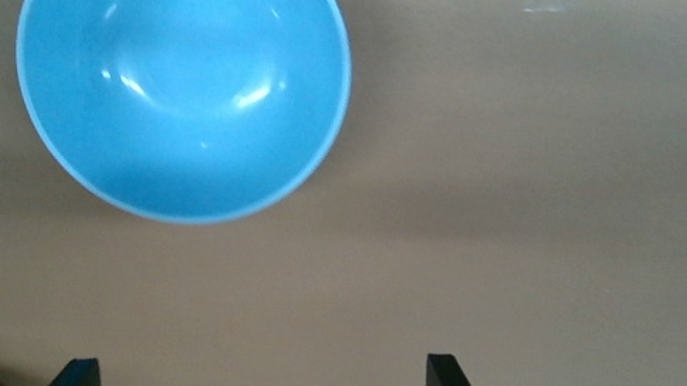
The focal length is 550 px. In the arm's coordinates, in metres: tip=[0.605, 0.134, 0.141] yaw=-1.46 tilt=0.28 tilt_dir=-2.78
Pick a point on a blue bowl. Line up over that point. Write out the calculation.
Blue bowl: at (185, 53)
Spot straight below the gripper: (262, 177)
Gap right in the picture ≈ -0.035 m
Gap up in the picture ≈ 0.070 m
Picture right, in the arm's axes = (cos(yaw), sin(yaw)) = (cos(-1.46), sin(-1.46)) = (0.111, -0.994)
Picture up, in the arm's axes = (-sin(yaw), cos(yaw)) = (0.994, 0.111)
Move = gap right * picture right + gap up * picture up = -0.035 * (0.111, -0.994) + 0.070 * (0.994, 0.111) = (0.066, 0.043) m
Target = tip + move = (0.605, 0.134) + (0.066, 0.043) = (0.671, 0.177) m
Length of the move = sqrt(0.066^2 + 0.043^2) = 0.079 m
Lined up before the move (within 0.02 m)? 0.079 >= 0.02, so no
